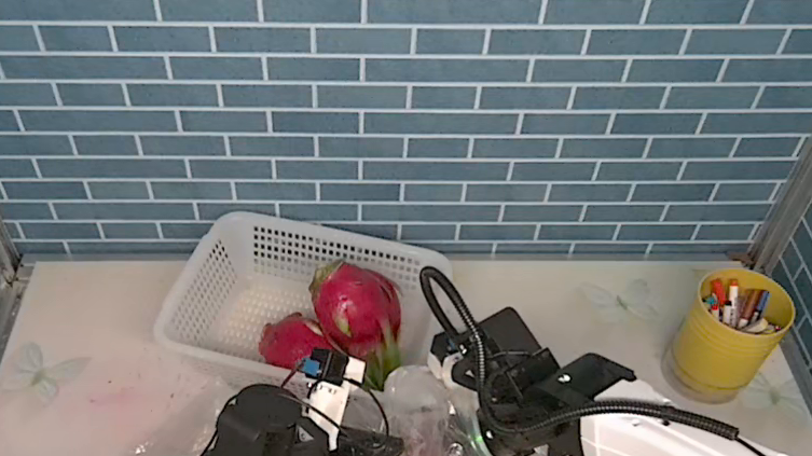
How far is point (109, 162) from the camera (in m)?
1.13
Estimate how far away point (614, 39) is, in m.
0.99
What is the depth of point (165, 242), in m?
1.25
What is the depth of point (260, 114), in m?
1.07
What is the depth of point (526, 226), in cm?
122.7
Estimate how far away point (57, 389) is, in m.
1.08
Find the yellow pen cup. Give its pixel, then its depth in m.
(733, 319), 1.028 m
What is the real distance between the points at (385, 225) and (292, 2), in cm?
37.8
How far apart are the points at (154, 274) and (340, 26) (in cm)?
48.4
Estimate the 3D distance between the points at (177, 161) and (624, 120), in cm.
62.2
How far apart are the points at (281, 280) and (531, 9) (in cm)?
50.1
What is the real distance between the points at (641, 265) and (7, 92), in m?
0.97
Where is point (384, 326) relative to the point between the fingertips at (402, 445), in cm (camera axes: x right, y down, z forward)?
-1.3, -12.5, 17.3
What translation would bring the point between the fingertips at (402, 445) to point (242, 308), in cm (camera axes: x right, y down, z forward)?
-21.5, -15.1, 33.9
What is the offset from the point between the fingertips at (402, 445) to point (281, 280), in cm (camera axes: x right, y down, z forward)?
-15.8, -19.3, 35.7
